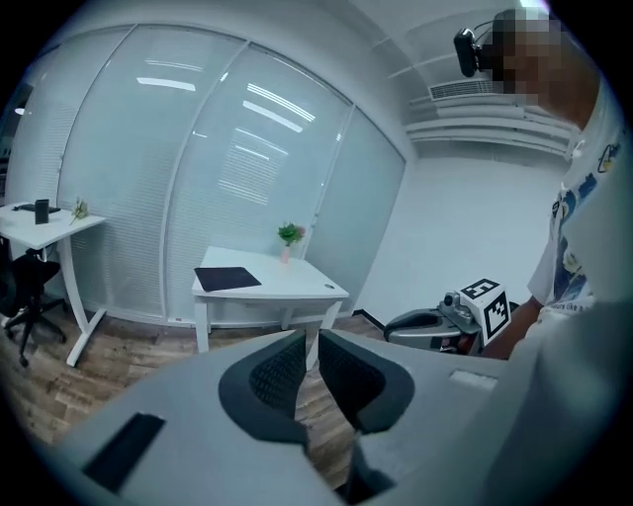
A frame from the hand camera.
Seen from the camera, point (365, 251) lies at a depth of 192.0 centimeters.
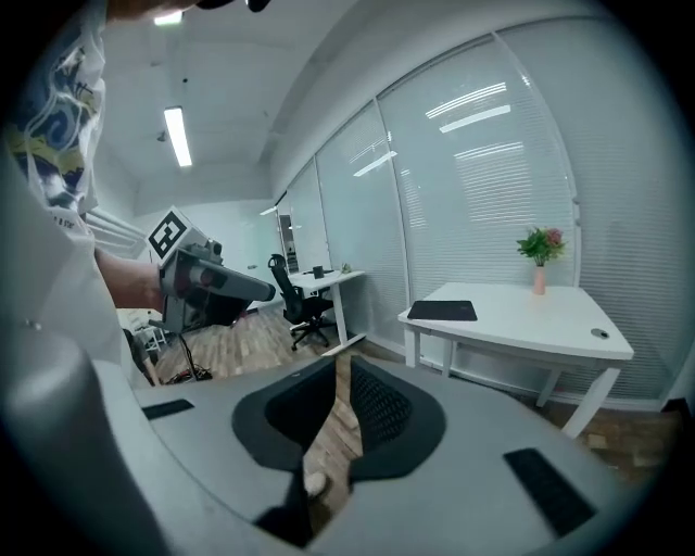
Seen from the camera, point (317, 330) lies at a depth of 221.0 centimeters.
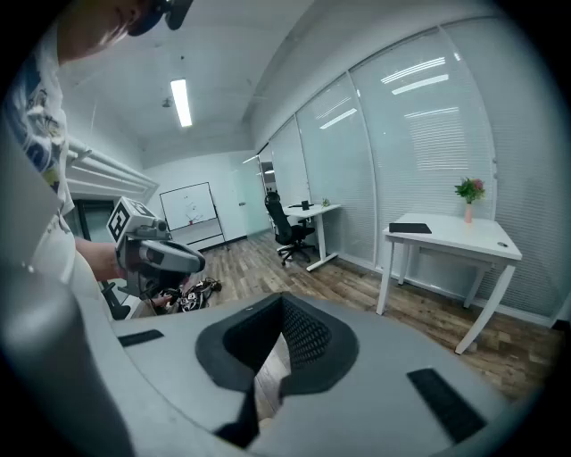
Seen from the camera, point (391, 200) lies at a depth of 122.8 centimeters.
